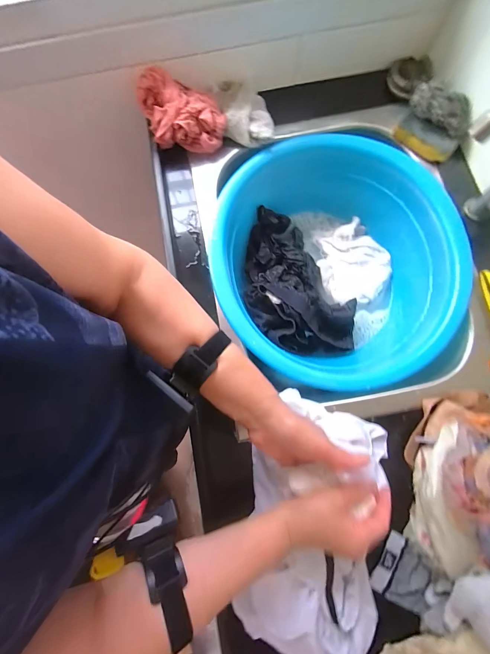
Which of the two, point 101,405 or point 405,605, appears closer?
point 101,405

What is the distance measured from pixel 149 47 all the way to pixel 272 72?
22.1cm

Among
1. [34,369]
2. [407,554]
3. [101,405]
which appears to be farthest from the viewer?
[407,554]

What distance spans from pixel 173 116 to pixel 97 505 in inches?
22.66

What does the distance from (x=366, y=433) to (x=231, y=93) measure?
2.150ft

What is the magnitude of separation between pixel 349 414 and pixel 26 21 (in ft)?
2.495

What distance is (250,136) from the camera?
1.771ft

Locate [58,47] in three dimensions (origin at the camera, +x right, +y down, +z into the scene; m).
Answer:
(-0.297, -0.445, 0.463)

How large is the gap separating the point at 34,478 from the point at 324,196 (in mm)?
690

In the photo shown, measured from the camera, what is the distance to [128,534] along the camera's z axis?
31.3 cm

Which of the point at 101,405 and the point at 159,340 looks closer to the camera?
the point at 101,405

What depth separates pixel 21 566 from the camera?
155 mm

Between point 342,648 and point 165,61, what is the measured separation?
90.3cm

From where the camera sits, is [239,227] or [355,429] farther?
[239,227]

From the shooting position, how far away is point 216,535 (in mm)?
327

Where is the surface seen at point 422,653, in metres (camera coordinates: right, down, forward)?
(0.222, 0.408, 0.363)

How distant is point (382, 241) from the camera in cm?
66.1

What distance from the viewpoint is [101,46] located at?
0.466 metres

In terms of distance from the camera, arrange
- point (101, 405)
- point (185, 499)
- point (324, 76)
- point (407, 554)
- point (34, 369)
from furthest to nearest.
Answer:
1. point (185, 499)
2. point (324, 76)
3. point (407, 554)
4. point (101, 405)
5. point (34, 369)

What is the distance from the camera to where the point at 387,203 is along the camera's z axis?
0.613 m

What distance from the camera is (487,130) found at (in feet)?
0.967

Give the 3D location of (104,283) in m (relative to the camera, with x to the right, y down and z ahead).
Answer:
(-0.124, -0.038, 0.256)

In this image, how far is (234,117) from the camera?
21.11 inches
